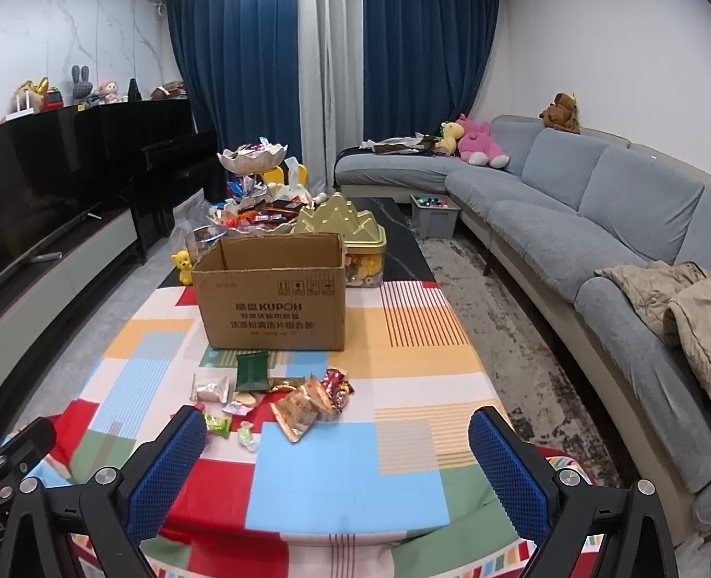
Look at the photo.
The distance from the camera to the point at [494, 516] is 254 millimeters.
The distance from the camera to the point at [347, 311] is 625 millimeters.
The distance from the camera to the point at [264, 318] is 485 millimeters.
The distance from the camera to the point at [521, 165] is 2033 millimeters.
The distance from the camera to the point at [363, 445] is 372 millimeters.
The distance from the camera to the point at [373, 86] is 2454 millimeters.
